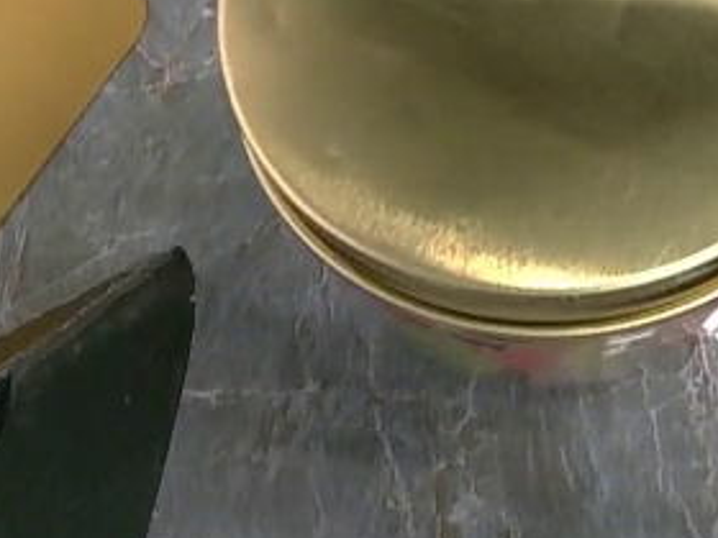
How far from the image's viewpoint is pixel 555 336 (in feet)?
0.375

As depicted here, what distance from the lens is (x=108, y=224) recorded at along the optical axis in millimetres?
198

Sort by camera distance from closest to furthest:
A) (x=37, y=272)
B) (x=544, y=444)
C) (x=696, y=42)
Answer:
1. (x=696, y=42)
2. (x=544, y=444)
3. (x=37, y=272)

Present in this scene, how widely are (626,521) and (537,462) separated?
0.017 meters

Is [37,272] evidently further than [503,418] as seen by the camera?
Yes

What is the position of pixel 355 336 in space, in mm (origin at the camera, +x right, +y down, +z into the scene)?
(0, 12, 183)

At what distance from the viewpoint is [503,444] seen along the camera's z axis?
174 mm

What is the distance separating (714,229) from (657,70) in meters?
0.019

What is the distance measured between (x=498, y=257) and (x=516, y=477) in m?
0.073

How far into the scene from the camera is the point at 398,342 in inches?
7.16

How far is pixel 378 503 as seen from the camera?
175mm

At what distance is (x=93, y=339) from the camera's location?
4.70 inches

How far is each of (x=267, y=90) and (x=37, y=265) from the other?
0.313ft

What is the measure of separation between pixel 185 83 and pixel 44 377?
107mm

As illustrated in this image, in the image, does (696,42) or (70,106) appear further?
(70,106)

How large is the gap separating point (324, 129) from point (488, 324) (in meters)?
0.029

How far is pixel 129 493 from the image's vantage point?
0.131m

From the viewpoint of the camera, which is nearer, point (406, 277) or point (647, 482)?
point (406, 277)

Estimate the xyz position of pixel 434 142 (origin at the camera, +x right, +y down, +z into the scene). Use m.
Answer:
(0.009, -0.014, 0.113)

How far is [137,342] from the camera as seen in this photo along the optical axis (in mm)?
132

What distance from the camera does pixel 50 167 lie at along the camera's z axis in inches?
8.01

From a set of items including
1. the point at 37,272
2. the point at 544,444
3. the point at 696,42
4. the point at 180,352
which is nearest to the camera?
the point at 696,42

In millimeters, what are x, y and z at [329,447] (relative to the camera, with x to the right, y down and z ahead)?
(-4, 30, 179)
